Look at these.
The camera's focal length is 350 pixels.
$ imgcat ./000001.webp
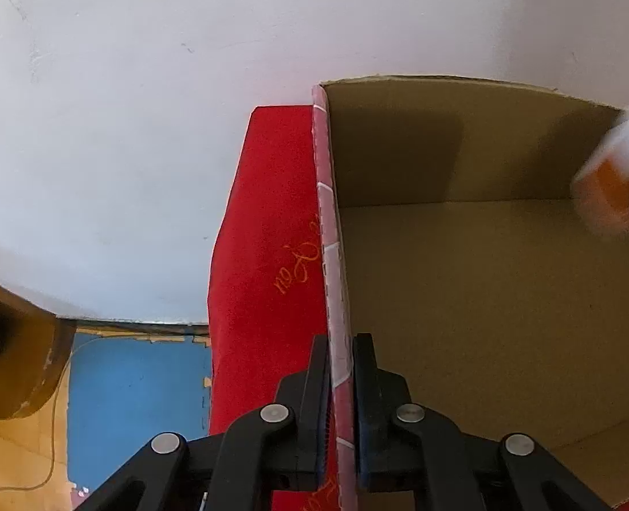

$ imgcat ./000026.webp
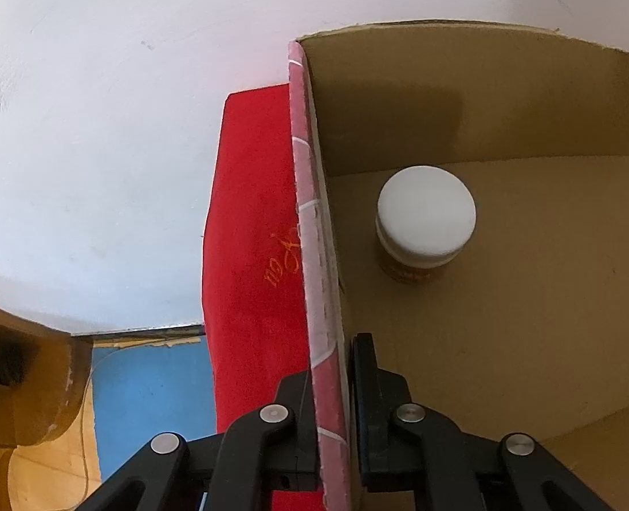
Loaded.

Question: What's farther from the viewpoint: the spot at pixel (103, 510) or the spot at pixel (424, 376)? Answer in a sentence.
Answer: That's the spot at pixel (424, 376).

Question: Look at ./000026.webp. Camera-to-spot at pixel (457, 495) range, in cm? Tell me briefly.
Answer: Approximately 4.7 centimetres.

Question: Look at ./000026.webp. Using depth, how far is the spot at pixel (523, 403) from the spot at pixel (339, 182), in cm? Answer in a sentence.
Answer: They're about 14.6 centimetres apart.

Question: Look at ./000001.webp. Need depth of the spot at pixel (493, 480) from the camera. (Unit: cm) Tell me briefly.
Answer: Around 5.9 centimetres.

